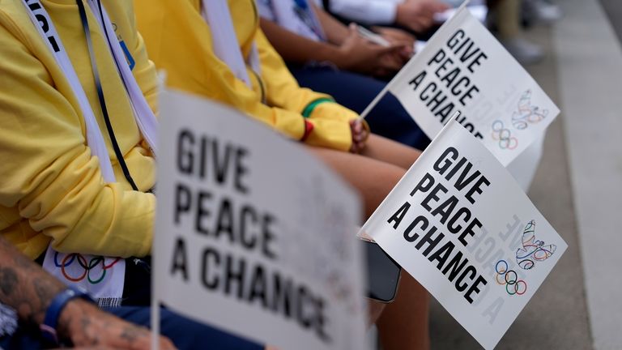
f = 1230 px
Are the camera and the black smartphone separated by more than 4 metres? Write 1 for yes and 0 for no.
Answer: 0
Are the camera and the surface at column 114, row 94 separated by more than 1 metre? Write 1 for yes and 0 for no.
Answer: 1
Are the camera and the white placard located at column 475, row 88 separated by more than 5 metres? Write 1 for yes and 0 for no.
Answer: 0
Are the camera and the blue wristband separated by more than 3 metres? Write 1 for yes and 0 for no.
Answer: 0
